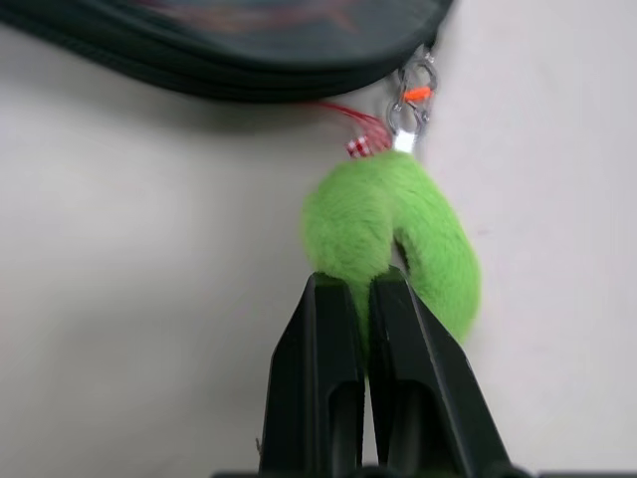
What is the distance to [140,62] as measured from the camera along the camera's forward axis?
0.093 m

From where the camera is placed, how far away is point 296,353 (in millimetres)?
68

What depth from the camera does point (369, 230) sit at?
0.089 metres

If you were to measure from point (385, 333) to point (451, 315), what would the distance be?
1.73 inches

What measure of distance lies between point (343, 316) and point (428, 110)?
0.086 metres

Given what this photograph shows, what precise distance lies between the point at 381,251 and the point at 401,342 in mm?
25

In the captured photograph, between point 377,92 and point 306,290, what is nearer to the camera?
point 306,290

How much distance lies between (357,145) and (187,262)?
58 millimetres

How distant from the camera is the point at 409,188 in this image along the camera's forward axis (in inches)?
4.15

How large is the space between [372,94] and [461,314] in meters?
0.073

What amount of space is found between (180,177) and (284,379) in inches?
2.48

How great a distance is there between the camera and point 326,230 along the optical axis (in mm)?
91

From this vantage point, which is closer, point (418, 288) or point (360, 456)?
point (360, 456)

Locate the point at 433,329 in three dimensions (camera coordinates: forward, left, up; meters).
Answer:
(0.072, -0.022, -0.017)

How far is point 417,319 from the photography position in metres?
0.072

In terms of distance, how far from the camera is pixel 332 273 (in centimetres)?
8.5

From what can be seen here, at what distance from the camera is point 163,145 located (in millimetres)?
103

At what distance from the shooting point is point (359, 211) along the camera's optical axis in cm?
9.2

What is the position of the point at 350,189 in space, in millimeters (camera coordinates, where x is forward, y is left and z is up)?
(98, -9, 12)

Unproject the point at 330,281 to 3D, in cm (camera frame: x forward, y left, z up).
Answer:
(8.1, -0.4, -0.9)
